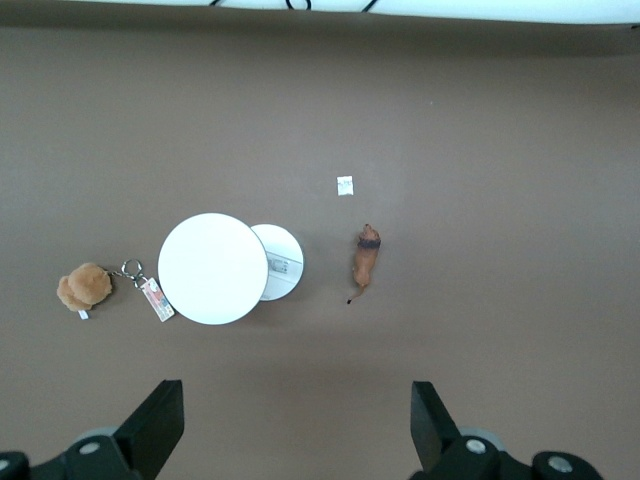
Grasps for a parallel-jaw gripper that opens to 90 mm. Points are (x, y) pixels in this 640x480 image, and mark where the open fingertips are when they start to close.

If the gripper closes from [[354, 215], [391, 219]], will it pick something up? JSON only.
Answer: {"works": false, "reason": "slips"}

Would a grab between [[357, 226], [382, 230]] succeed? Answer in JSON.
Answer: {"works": true}

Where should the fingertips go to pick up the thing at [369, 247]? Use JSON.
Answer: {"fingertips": [[348, 251], [384, 254]]}

